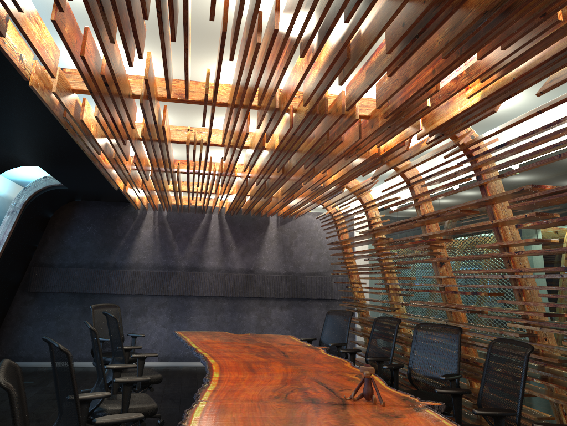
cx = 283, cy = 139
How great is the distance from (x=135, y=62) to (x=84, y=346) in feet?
22.5

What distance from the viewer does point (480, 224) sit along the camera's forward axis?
4.34 meters

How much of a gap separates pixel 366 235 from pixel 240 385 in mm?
3666

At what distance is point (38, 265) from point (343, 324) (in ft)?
19.7

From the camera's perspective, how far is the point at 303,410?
314 cm

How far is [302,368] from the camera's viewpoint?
4691mm

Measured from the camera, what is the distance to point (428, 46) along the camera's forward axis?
2.94 m

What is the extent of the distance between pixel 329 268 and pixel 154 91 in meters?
7.45

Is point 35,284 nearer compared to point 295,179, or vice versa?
point 295,179

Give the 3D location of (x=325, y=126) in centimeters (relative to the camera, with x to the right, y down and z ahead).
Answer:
(38, -12, 439)

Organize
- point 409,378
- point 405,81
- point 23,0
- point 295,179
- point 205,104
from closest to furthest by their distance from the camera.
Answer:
point 23,0, point 405,81, point 205,104, point 409,378, point 295,179

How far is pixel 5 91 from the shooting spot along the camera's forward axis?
3957mm

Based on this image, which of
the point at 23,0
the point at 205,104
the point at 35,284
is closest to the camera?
the point at 23,0

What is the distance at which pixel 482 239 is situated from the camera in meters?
6.42

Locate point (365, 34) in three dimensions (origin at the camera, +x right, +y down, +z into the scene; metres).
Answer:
(0.48, -0.62, 2.84)

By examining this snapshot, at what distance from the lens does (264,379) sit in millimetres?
4102

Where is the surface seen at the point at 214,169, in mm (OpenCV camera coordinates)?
(-930, 396, 6551)

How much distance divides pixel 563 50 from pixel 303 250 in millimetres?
8173

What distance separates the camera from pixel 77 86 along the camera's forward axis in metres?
4.03

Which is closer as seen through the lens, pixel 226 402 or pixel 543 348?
pixel 226 402

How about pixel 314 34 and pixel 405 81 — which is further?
pixel 405 81

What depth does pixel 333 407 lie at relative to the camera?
324cm

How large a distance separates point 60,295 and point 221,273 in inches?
120
